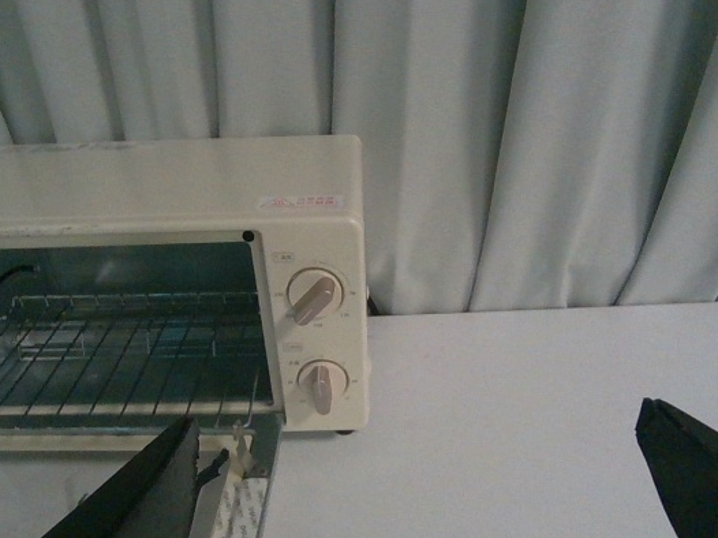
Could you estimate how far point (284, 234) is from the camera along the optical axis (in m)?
0.334

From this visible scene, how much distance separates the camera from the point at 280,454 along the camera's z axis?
42.8cm

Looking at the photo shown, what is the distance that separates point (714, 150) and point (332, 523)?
1.507 feet

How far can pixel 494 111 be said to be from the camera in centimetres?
49.7

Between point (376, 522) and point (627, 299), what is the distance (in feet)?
1.289

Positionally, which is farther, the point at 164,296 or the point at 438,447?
the point at 164,296

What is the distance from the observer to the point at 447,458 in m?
0.423

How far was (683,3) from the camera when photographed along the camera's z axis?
1.501 ft

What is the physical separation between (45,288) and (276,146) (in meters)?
0.266

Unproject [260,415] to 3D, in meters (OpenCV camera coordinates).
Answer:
(-0.075, 0.111, 0.405)

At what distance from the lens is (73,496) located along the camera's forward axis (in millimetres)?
391

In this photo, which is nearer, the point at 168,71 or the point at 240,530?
the point at 240,530

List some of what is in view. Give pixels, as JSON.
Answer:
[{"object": "oven", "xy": [148, 195]}]

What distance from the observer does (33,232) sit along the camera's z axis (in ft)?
1.094

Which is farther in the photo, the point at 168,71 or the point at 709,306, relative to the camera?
the point at 709,306

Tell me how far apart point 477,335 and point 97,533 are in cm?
52.5

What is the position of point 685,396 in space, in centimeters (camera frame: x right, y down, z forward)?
(29.4, 11.5, 48.2)

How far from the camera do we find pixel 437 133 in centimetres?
49.7
